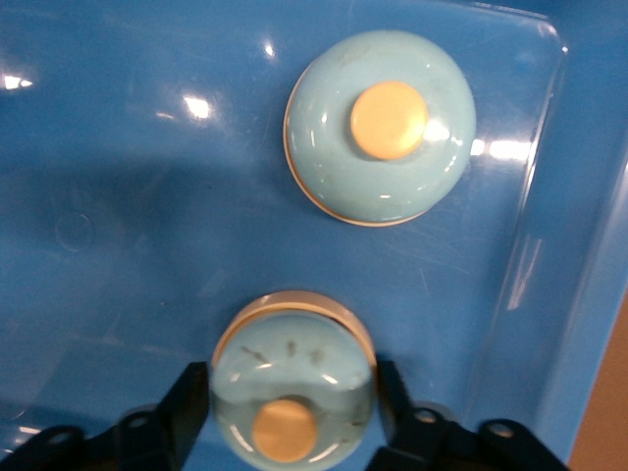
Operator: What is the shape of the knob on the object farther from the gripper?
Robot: The knob is round.
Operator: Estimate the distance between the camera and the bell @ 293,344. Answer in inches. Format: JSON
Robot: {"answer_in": 4.9}
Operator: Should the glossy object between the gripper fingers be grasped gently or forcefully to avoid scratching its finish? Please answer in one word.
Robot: Gently
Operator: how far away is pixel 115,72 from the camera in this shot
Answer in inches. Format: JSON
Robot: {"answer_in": 5.6}
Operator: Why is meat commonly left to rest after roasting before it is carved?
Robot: Resting helps the meat retain its juices when it is carved.
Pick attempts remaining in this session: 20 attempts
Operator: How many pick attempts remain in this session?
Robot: There are 20 pick attempts remaining in this session.
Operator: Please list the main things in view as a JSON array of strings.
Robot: ["two light-blue domed objects with orange-yellow knobs", "blue tray", "black gripper fingers"]
